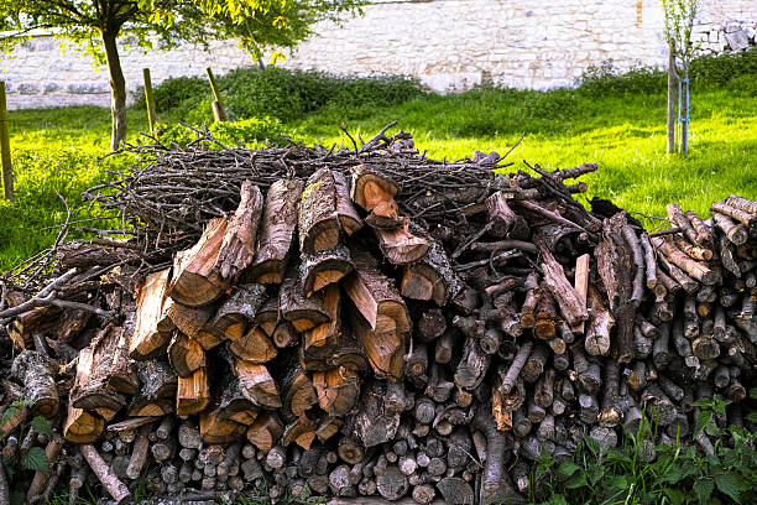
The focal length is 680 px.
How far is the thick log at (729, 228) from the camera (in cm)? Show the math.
Edge pixels: (711, 213), (747, 238)
Actual size ≈ 21.4 cm
Size in pixels = √((747 − 711)² + (238 − 213)²) = 44 px
Distance from the camera = focal length × actual size / size in pixels = 680 × 21.4 / 44 = 330.7 cm
